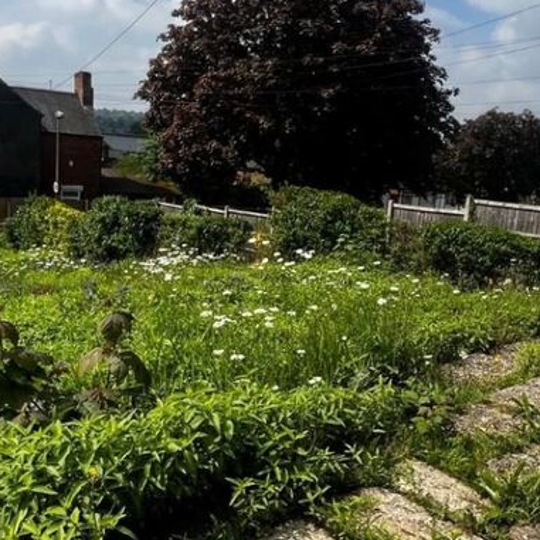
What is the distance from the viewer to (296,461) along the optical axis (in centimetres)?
313

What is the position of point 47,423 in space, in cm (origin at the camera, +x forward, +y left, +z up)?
(294, 103, -71)

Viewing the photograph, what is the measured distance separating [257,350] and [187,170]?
2018 centimetres

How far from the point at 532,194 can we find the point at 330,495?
3704 centimetres

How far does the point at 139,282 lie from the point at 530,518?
662cm

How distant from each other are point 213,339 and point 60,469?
232 cm

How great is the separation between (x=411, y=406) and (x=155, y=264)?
22.8ft

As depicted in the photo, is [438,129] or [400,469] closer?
[400,469]

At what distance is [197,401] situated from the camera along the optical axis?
3.07 metres

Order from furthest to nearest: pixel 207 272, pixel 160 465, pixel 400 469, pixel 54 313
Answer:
pixel 207 272 > pixel 54 313 > pixel 400 469 > pixel 160 465

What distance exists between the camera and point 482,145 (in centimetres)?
3452

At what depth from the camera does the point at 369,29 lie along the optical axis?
21454 mm

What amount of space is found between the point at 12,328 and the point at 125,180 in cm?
3272

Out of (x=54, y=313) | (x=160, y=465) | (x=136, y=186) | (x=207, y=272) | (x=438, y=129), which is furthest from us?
(x=136, y=186)

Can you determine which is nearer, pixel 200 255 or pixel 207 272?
pixel 207 272

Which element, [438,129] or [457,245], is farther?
[438,129]

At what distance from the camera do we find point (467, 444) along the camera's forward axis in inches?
140

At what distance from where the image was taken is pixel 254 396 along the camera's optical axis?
3387 mm

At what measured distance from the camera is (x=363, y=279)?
7.67 m

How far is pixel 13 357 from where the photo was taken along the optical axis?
3.02m

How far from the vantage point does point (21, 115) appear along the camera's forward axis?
1192 inches

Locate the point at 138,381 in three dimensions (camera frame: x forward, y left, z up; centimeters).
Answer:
(312, 65, -56)

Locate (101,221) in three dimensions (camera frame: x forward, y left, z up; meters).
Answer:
(13.85, 3.67, 1.05)
